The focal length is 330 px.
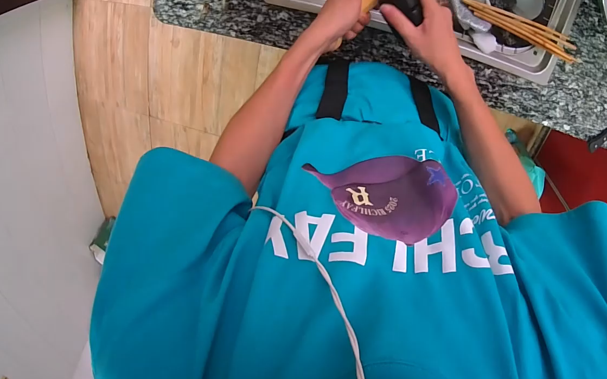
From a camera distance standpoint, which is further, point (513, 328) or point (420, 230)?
point (420, 230)

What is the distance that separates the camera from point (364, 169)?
1.041 feet

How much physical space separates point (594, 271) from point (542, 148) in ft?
4.30

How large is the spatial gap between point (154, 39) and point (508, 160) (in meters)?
1.49

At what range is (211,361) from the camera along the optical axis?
183mm

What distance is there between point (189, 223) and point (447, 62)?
0.36 metres

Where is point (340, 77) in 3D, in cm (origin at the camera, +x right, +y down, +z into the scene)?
(5.1, -16.3, 46.1)

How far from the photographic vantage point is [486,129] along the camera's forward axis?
1.209 feet

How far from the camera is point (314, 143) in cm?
33.7

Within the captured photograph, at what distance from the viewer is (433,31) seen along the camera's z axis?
0.37 m

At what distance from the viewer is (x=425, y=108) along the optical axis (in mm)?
440

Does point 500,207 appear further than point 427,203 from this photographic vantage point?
Yes

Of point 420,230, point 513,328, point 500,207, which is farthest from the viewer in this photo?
point 500,207

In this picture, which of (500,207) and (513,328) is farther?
(500,207)

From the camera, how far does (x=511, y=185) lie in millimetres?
354

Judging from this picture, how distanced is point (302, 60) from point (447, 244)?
0.29 meters

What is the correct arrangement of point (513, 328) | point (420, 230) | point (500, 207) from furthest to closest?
point (500, 207) → point (420, 230) → point (513, 328)

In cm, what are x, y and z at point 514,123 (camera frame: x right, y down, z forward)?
(95.6, -27.4, 127.8)

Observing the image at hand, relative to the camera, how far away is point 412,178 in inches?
11.55

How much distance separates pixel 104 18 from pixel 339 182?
5.091 ft

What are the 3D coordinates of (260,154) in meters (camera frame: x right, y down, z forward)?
(-0.053, -0.042, 0.405)

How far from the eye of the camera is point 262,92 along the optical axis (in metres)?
0.40

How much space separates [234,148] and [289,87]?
106 millimetres
